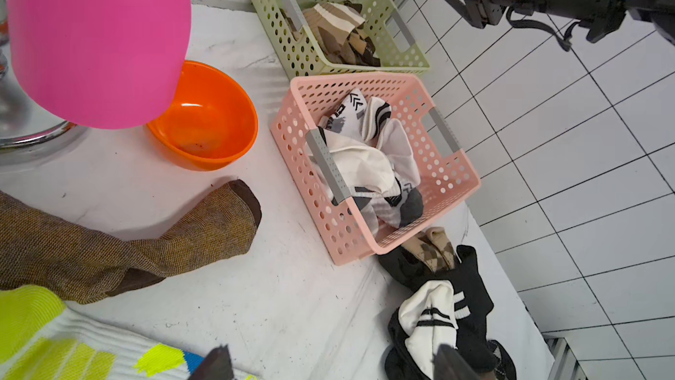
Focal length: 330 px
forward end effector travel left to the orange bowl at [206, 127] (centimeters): 28
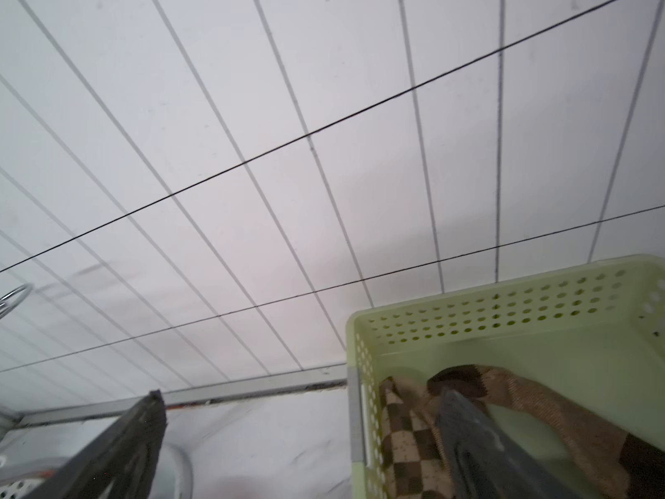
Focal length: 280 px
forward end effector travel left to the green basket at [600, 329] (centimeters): 17
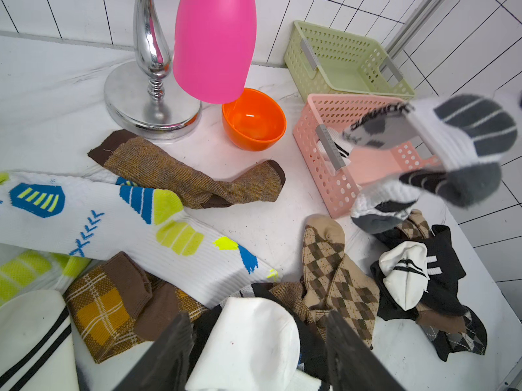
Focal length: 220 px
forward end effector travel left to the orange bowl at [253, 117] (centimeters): 36
